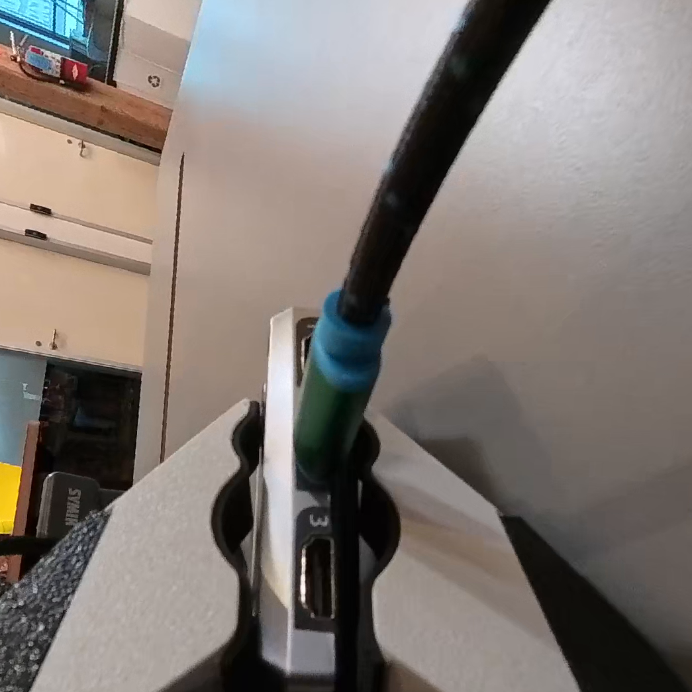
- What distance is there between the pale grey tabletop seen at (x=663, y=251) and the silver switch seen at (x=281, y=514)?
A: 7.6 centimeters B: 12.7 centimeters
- A: 7.6 centimeters
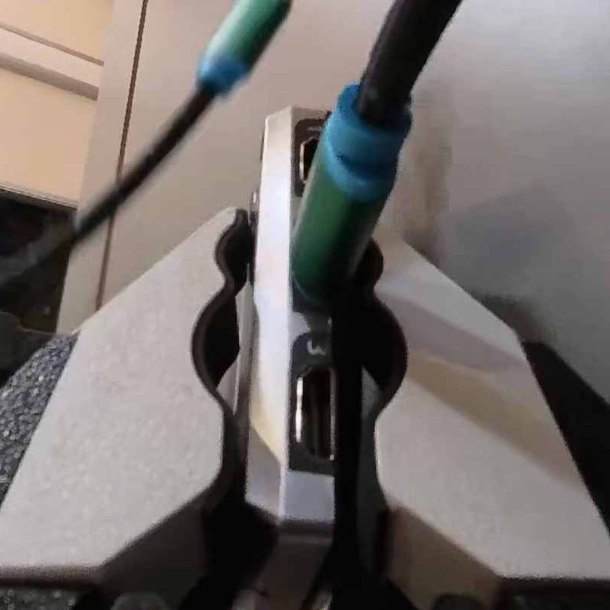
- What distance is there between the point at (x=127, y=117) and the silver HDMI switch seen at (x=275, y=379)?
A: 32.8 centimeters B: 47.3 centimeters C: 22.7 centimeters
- B: 47.3 centimeters
